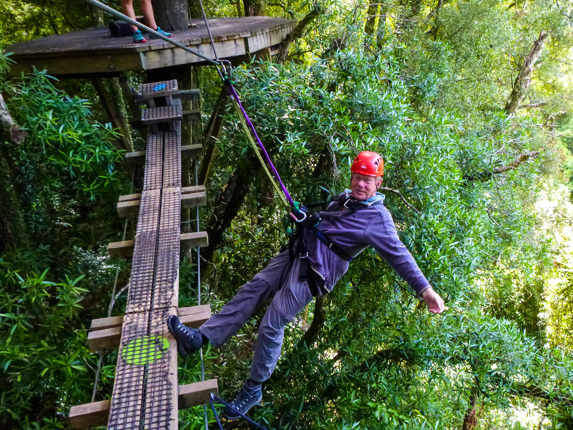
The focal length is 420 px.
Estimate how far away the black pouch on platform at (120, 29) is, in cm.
436.7
